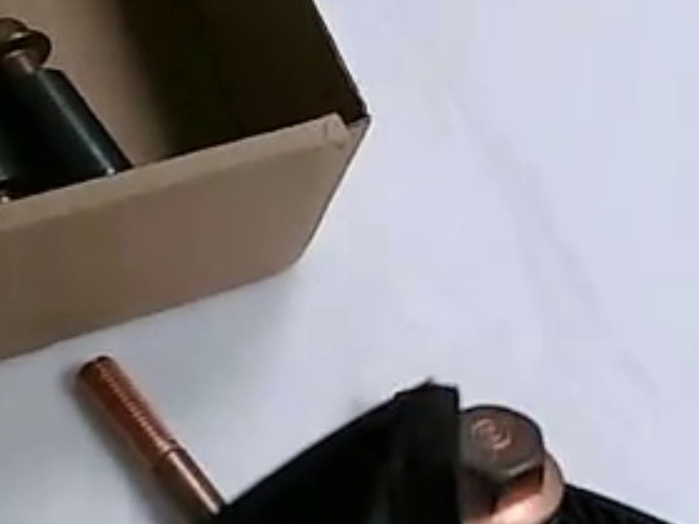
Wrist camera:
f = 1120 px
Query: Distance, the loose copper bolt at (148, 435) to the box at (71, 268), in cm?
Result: 4.4 cm
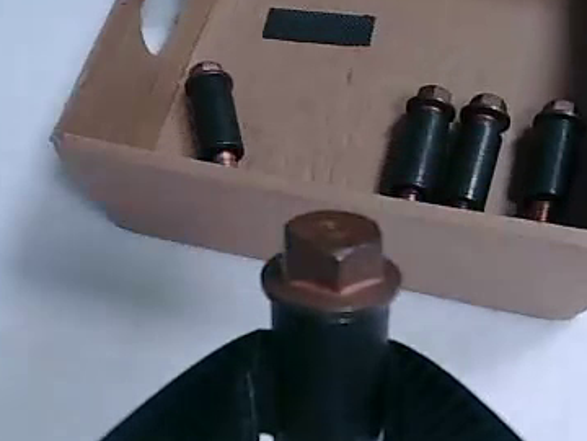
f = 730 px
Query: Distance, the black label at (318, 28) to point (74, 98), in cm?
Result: 12.4 cm
